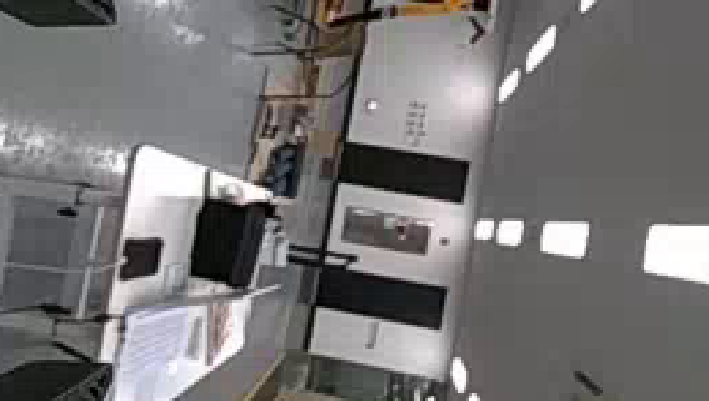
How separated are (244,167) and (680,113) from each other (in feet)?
9.250

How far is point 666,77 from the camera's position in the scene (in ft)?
11.940

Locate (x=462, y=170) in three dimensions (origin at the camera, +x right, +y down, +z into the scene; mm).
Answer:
(1636, -462, 9128)

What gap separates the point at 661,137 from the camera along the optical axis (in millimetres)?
3582

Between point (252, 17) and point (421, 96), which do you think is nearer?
point (252, 17)

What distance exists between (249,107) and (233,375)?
110.67 inches

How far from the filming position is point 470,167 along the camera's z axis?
29.930 feet

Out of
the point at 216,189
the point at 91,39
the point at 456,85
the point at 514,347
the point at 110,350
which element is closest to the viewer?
the point at 110,350

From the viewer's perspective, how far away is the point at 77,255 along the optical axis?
2205 millimetres

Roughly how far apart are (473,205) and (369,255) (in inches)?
69.33

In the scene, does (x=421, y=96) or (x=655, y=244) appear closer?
(x=655, y=244)

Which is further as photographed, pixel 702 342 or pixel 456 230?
pixel 456 230

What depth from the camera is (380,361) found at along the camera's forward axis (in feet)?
30.664

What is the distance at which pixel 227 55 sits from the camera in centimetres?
362.3

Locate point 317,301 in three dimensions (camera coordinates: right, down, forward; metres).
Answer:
(-0.590, 1.584, 9.281)

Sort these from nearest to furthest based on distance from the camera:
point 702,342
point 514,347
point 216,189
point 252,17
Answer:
1. point 216,189
2. point 702,342
3. point 252,17
4. point 514,347

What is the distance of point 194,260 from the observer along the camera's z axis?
4.704 ft

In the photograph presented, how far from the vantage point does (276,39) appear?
4.675 meters

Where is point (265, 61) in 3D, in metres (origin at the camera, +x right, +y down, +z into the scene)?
(-0.679, -1.060, 4.458)

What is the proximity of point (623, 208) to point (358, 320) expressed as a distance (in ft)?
19.405

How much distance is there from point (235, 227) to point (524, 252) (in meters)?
5.195

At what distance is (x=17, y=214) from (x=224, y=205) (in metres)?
0.854

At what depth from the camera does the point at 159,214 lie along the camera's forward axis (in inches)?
47.63
